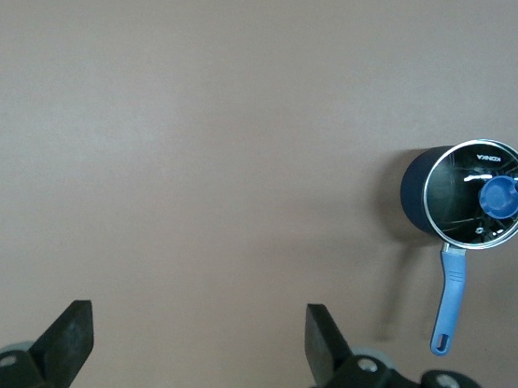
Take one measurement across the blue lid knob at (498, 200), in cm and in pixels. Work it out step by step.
Actual span ~ 6.0 cm
Endpoints: (498, 176), (498, 218)
Apparent span = 218 - 176 = 42 px
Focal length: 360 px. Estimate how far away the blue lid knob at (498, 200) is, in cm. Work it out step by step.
Distance = focal length * actual span / apparent span = 360 * 6.0 / 42 = 51.4 cm
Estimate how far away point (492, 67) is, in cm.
62.8
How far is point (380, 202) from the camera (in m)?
0.64
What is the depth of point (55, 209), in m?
0.64
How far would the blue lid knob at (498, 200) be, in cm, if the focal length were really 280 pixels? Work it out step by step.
Distance = focal length * actual span / apparent span = 280 * 6.0 / 42 = 40.0 cm
